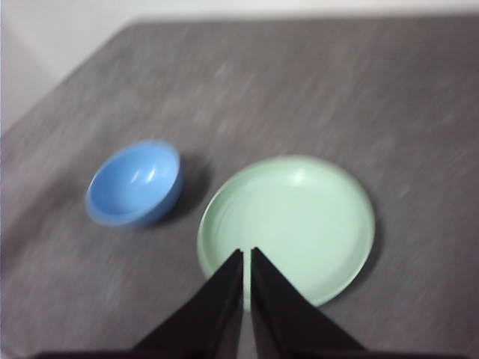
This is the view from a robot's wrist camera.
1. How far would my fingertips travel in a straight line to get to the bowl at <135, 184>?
About 426 millimeters.
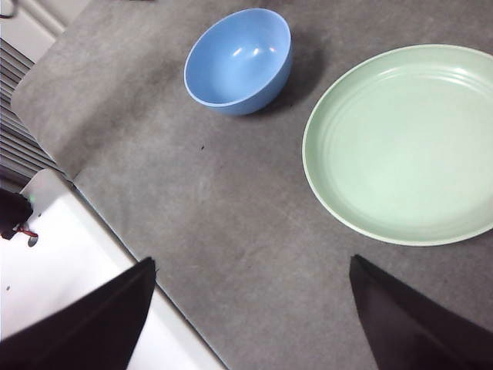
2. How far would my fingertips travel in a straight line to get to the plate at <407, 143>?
About 267 millimeters.
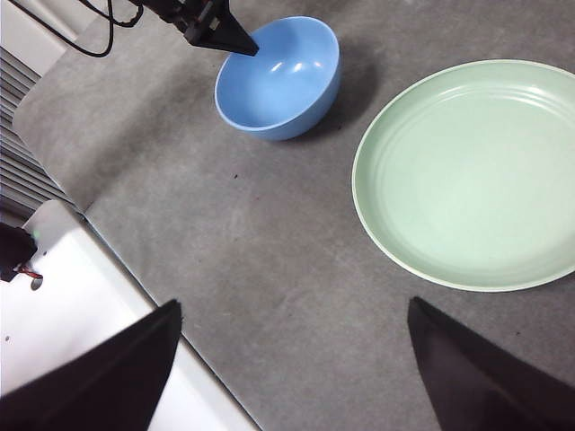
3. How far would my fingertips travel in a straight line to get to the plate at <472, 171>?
About 267 millimeters.
